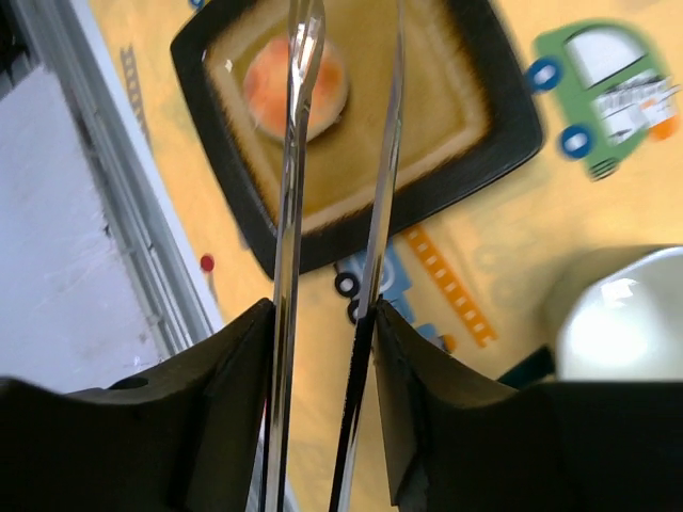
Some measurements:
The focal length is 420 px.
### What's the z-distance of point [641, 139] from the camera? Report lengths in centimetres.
About 22.3cm.

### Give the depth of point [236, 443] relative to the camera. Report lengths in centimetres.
I'd estimate 9.2cm.

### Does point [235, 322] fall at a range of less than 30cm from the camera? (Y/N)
Y

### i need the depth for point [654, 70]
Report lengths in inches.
Roughly 8.6in from the viewpoint.

